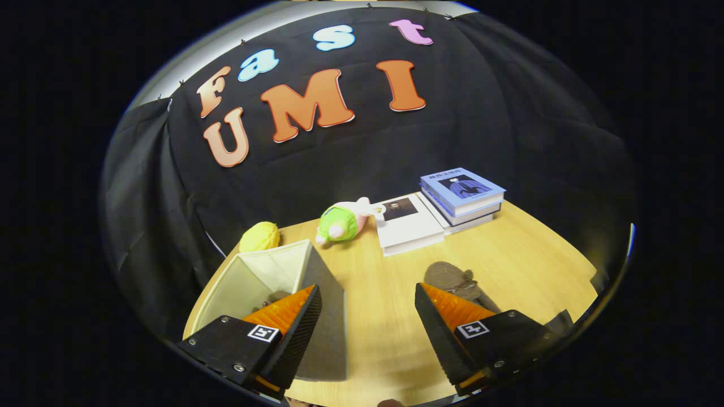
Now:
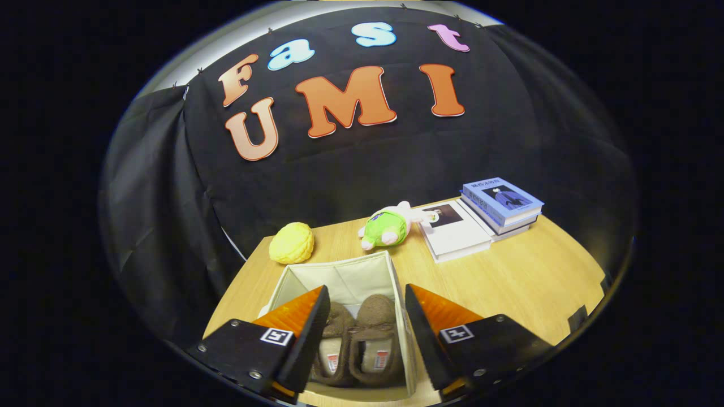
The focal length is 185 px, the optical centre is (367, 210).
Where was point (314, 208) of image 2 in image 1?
[285, 208]
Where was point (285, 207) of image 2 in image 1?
[259, 209]
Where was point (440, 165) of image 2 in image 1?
[402, 160]
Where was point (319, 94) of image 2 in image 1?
[282, 101]
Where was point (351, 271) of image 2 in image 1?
[284, 258]
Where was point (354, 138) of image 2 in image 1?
[316, 139]
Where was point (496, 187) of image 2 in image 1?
[455, 177]
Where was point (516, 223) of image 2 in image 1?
[472, 212]
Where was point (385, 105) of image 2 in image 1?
[342, 105]
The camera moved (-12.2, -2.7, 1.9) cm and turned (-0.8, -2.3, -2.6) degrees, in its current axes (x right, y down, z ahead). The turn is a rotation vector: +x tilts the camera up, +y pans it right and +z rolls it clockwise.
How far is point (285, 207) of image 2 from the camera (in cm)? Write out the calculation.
Match in image 1: (259, 209)
Lens distortion: too large to triangulate
Depth by eye: about 83.5 cm
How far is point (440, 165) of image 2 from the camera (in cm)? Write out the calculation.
Match in image 1: (402, 160)
Lens distortion: too large to triangulate
Depth by eye: about 73.4 cm
